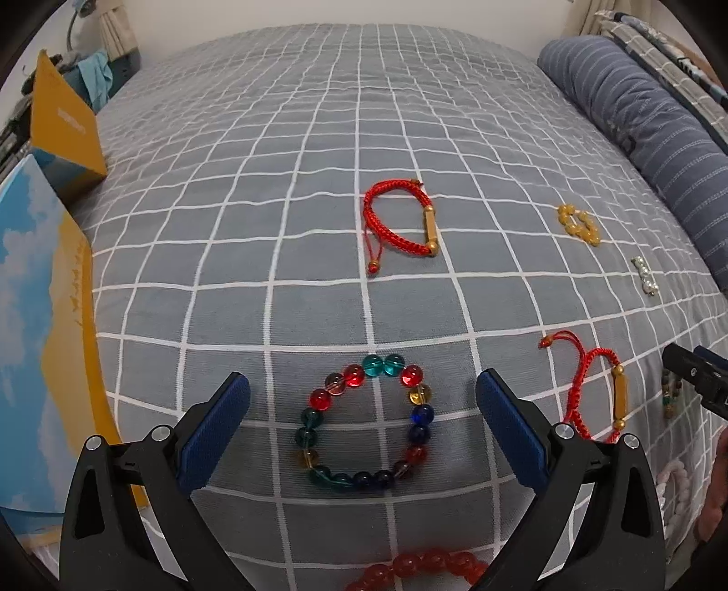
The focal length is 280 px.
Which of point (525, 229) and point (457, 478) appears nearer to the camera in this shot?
point (457, 478)

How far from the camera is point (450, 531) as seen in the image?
9.0cm

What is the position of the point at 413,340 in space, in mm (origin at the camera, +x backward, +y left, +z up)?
(-132, -25, -20)

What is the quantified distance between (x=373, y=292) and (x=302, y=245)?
0.053 metres

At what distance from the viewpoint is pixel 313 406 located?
4.65 inches

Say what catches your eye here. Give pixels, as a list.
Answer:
- orange-red bead strand (418, 568)

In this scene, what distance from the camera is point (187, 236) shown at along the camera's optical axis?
165 millimetres

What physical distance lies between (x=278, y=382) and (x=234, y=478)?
54 millimetres

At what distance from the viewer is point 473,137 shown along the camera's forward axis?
0.265m

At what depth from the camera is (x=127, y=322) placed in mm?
129

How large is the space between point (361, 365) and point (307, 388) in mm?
27

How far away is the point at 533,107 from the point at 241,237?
0.593 metres

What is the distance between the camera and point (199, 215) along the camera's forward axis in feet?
0.581

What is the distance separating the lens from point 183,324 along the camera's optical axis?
0.435 ft

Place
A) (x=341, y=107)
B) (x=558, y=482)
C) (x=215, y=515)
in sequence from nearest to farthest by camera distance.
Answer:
(x=558, y=482) → (x=215, y=515) → (x=341, y=107)

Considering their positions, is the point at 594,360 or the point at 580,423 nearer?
the point at 580,423

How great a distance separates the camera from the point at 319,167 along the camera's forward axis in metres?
0.209

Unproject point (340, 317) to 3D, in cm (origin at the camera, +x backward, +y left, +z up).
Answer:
(-13.8, 1.1, -0.9)
